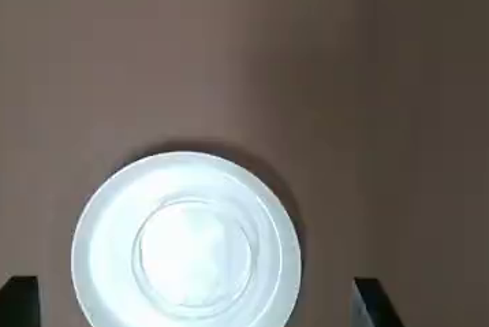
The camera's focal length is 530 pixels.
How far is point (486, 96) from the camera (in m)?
0.421
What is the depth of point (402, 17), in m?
0.421
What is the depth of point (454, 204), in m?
0.428
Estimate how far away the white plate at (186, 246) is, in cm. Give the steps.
Actual size ≈ 18.7 cm
Opposite edges: (71, 264), (299, 264)
Apparent size = 299 - 71 = 228 px
Distance from the camera = focal length · actual size / apparent size = 530 · 18.7 / 228 = 43.5 cm
